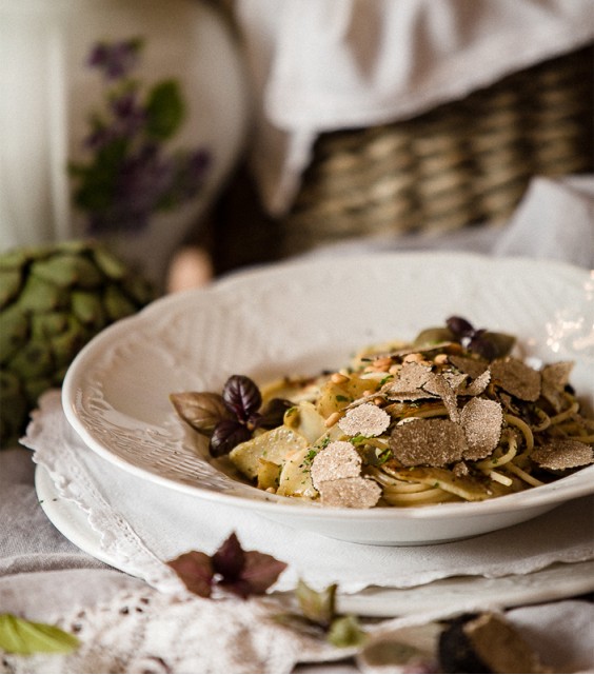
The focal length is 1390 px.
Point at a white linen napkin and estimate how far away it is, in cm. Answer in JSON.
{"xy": [309, 555], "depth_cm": 53.2}
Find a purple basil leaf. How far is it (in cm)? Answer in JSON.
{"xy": [260, 571], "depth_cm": 51.0}
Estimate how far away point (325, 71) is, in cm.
81.3
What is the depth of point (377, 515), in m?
0.49
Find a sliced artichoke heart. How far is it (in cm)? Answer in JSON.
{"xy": [266, 450], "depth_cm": 57.6}
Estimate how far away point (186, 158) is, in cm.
86.0
